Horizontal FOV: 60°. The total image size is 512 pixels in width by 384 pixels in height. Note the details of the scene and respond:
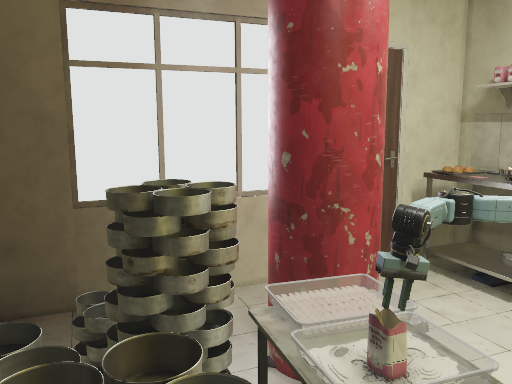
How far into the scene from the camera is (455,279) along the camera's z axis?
3807 mm

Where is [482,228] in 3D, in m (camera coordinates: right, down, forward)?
(2.135, 0.344, 4.157)

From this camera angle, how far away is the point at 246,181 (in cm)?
363.4

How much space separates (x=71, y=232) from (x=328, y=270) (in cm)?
190.9

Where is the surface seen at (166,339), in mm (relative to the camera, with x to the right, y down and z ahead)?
(-153, 253, 755)

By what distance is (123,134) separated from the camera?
10.567 feet

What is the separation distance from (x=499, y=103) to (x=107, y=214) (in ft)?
11.304

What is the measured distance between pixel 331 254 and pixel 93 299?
118.8 centimetres

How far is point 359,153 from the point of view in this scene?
2.114 m

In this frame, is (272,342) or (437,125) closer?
(272,342)

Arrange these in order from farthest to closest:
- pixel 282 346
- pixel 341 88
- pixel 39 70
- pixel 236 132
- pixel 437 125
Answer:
pixel 437 125
pixel 236 132
pixel 39 70
pixel 341 88
pixel 282 346

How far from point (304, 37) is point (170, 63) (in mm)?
1520

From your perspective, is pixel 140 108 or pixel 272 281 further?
pixel 140 108

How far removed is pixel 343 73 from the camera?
2036 millimetres

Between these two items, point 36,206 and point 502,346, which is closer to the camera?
point 502,346

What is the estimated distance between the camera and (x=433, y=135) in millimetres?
4213

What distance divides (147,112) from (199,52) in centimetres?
60.6

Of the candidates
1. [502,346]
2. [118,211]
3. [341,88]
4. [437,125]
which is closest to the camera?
[118,211]

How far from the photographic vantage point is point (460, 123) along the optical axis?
170.02 inches

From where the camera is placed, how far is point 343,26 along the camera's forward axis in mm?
2004

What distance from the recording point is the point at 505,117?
3863 millimetres

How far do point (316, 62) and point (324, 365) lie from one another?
4.539ft

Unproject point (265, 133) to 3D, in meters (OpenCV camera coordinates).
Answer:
(0.078, -0.483, 3.638)
